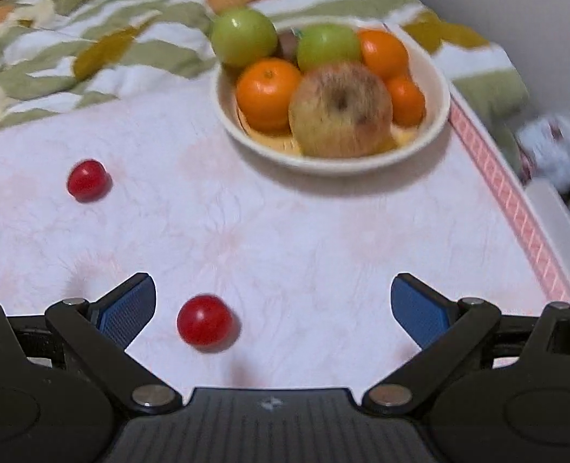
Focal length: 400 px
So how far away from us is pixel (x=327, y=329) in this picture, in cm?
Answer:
24.3 cm
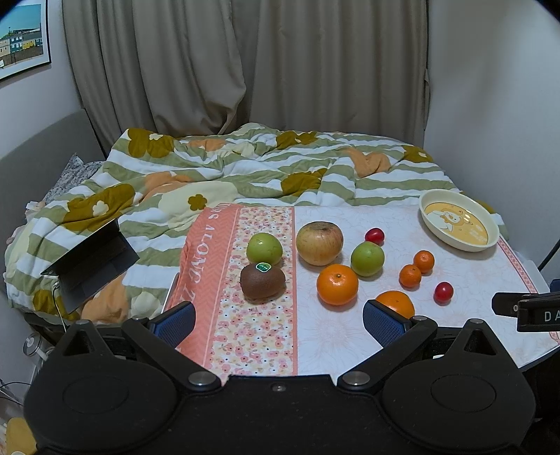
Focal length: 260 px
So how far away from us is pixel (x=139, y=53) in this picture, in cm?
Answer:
100.8 cm
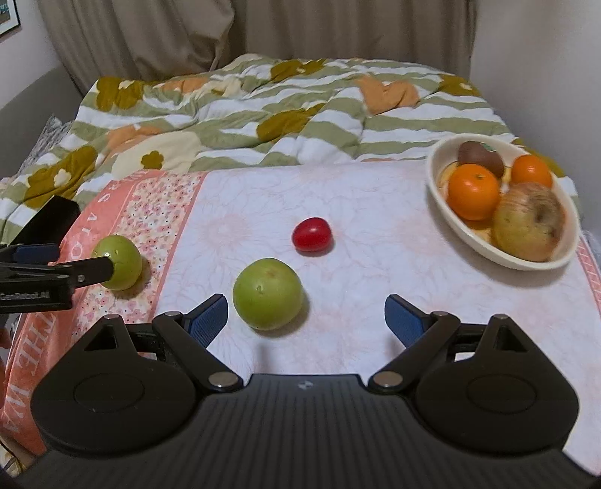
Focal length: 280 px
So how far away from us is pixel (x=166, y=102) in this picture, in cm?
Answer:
84.8 cm
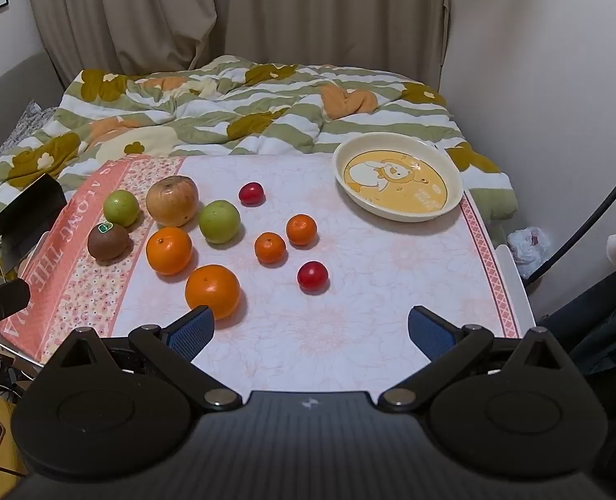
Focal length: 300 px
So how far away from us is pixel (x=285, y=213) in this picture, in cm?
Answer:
41.1 cm
